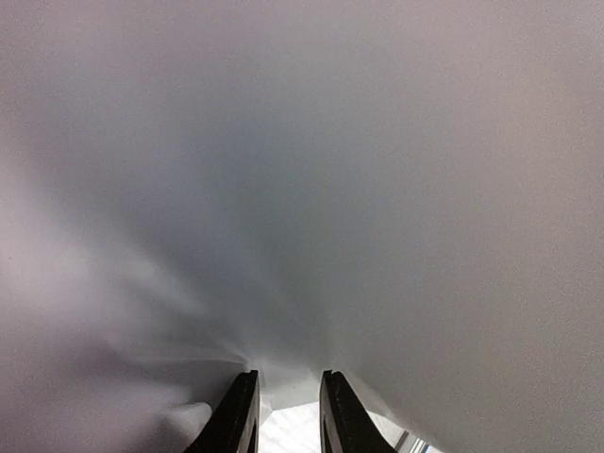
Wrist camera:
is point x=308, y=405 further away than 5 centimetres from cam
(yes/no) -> Yes
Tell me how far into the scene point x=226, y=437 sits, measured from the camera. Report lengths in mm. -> 59 millimetres.
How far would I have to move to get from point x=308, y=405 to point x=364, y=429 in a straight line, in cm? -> Straight line: 7.1 centimetres.
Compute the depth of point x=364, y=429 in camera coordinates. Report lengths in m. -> Roughly 0.061 metres.
